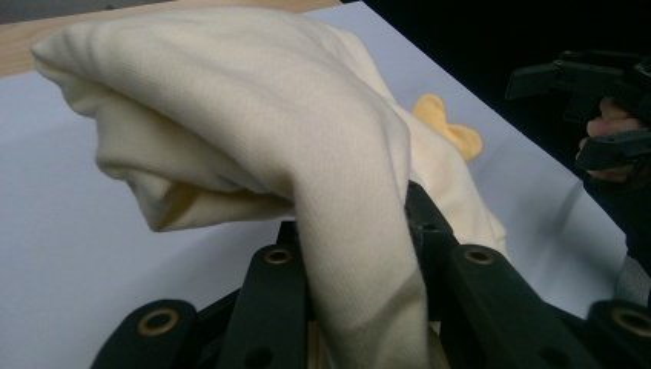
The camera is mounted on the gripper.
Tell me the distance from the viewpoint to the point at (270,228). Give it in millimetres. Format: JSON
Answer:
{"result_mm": 266}
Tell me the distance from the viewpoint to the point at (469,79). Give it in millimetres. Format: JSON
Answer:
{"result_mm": 536}
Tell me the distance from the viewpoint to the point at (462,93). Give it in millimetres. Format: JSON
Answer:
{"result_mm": 478}
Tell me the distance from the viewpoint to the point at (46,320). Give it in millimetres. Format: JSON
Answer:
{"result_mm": 190}
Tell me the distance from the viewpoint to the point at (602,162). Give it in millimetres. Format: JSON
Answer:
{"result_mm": 211}
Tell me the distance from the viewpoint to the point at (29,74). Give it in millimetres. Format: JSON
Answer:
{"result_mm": 276}
